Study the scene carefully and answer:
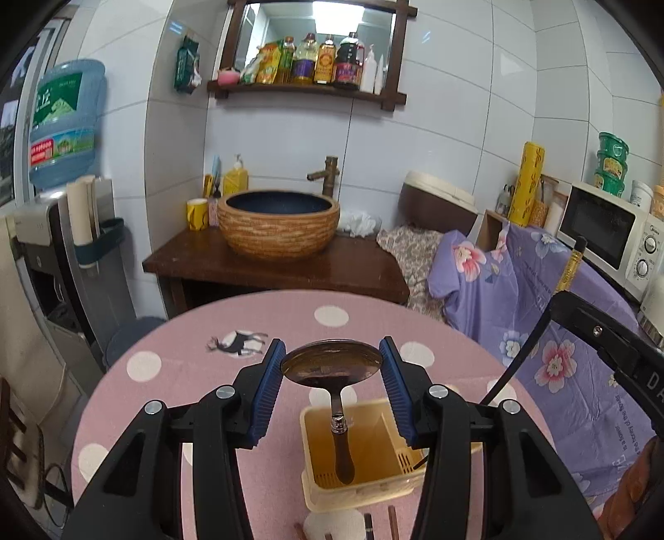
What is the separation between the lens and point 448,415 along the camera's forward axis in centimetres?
6.3

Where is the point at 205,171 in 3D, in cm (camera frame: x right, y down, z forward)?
(-54.6, -45.8, 92.6)

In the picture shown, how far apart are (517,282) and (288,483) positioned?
0.93 metres

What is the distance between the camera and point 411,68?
0.73 m

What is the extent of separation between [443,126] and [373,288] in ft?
2.54

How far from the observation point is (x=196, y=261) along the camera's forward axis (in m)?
0.66

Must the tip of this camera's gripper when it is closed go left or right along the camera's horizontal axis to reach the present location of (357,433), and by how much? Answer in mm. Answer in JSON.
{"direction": "right", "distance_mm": 22}

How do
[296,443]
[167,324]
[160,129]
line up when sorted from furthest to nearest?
[160,129]
[167,324]
[296,443]

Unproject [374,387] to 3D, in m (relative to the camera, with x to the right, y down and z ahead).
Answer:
(0.067, 0.175, 0.379)

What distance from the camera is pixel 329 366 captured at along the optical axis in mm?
107

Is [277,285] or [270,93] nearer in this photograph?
[277,285]

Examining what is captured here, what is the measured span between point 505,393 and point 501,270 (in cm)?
45.4

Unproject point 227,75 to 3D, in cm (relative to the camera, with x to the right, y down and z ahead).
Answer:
(-38.6, -74.5, 65.0)

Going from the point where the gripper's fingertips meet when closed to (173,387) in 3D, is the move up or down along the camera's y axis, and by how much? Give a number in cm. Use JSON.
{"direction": "down", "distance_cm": 13.3}

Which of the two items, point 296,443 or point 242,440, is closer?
point 242,440

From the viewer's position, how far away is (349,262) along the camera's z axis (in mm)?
765

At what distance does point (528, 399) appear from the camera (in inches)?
13.60

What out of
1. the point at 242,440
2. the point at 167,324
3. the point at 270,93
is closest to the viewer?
the point at 242,440

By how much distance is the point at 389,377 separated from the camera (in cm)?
9.5

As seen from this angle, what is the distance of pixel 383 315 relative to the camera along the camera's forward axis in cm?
55.4

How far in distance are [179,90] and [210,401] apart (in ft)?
3.04

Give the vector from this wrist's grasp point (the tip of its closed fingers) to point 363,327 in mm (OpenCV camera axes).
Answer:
(63, 65, 377)

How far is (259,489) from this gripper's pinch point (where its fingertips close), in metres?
0.24

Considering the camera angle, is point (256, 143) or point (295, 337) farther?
point (256, 143)

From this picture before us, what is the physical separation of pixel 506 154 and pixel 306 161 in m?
0.93

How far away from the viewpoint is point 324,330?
1.603ft

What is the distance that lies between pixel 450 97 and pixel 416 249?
0.69 metres
